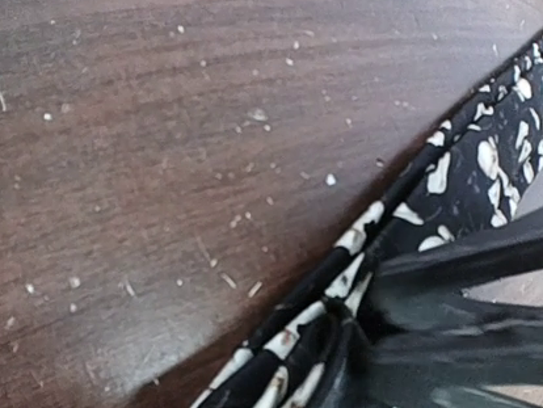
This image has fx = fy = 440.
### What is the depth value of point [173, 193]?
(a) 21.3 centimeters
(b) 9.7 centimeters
b

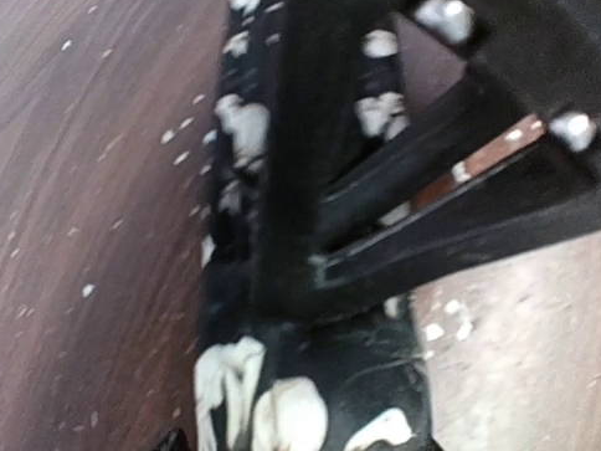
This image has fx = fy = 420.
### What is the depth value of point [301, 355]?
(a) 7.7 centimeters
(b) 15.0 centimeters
a

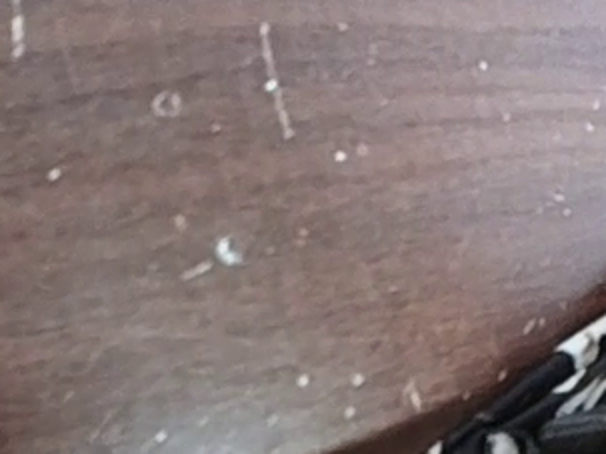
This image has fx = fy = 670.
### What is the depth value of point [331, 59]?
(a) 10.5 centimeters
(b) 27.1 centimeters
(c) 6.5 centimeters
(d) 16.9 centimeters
a

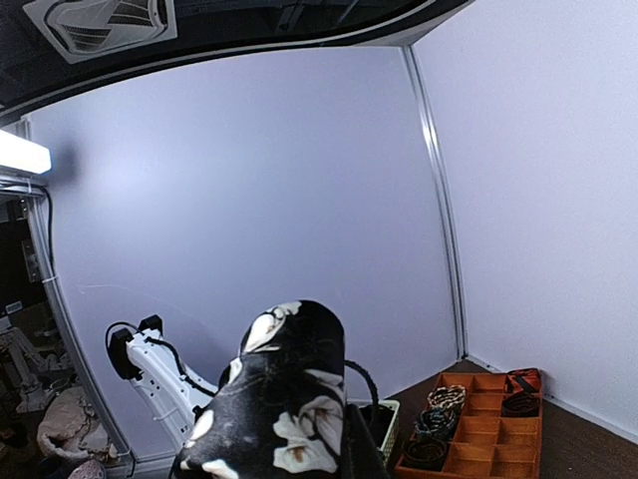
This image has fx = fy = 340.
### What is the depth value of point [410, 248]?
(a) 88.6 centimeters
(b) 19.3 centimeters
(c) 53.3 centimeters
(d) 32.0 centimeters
a

